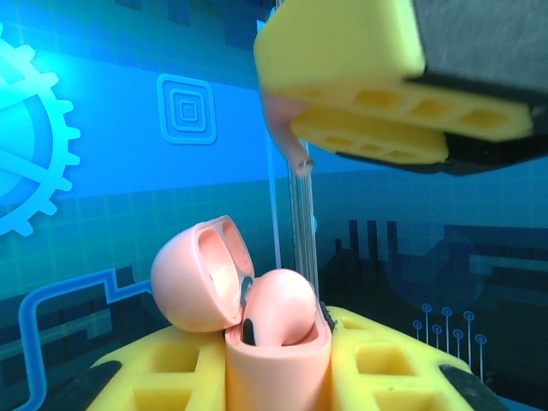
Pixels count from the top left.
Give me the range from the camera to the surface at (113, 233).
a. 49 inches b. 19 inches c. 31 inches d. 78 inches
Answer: b.
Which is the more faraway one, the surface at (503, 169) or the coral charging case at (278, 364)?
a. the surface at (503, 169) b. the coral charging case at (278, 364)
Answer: a.
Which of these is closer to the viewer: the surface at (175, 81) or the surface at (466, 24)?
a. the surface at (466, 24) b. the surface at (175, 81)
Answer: a.
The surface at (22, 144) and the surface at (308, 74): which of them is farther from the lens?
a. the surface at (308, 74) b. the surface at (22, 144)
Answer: b.
